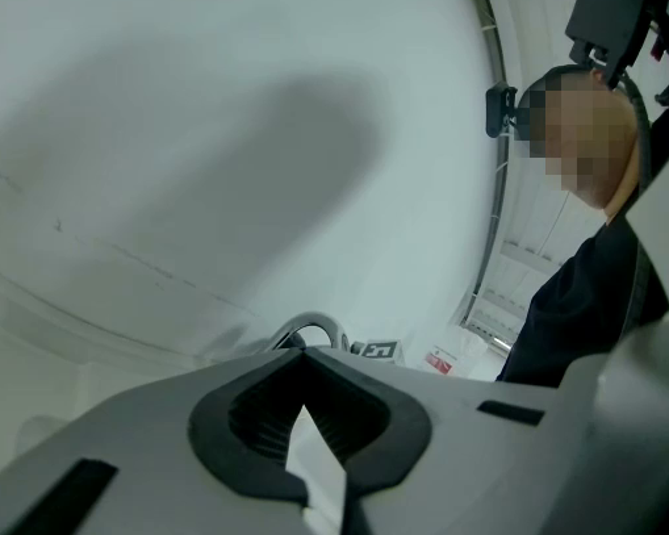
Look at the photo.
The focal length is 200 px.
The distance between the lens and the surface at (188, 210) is 20.9cm.
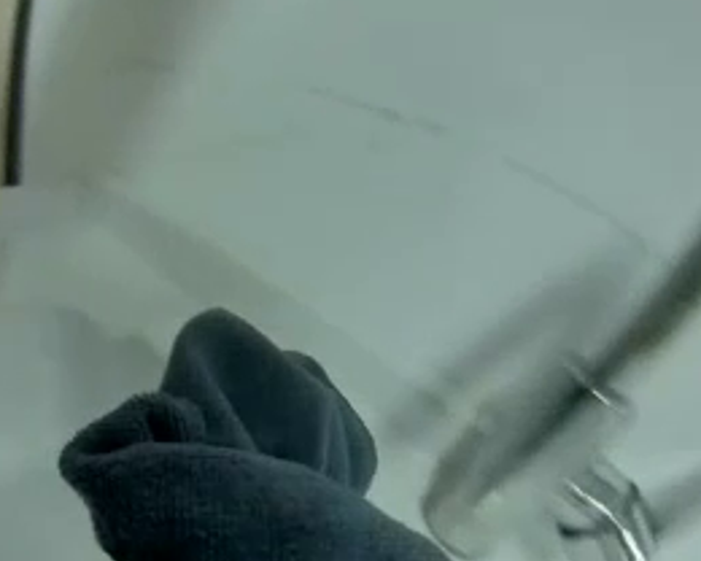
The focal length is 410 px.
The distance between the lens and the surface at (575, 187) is 23.1cm.
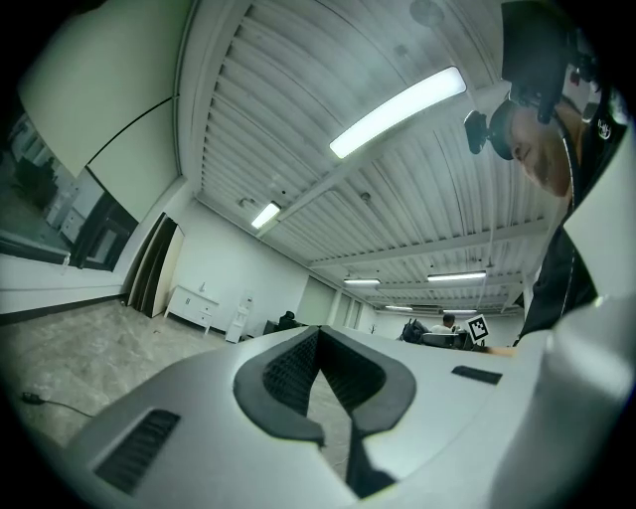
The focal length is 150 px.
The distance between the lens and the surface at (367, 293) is 561.5cm.
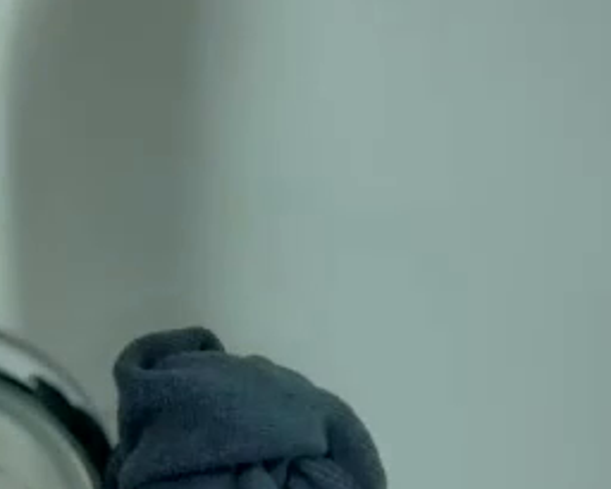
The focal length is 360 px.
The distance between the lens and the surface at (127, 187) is 19.1cm.
